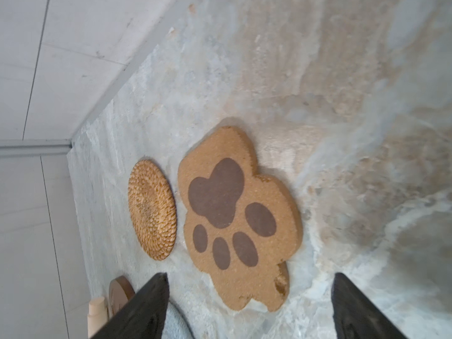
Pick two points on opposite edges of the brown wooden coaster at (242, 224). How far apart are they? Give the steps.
True span: about 12.0 cm
Opposite edges: (187, 155), (288, 289)
Span in pixels = sqrt((288 - 187)^2 + (289 - 155)^2) = 168 px
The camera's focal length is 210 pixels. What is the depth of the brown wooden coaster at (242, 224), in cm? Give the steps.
Depth = focal length * true span / span in pixels = 210 * 12.0 / 168 = 15.0 cm
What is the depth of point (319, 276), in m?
0.12
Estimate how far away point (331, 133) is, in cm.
10.9
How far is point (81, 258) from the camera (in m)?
0.55
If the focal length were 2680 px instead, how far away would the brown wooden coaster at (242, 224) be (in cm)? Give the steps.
Depth = focal length * true span / span in pixels = 2680 * 12.0 / 168 = 191.4 cm
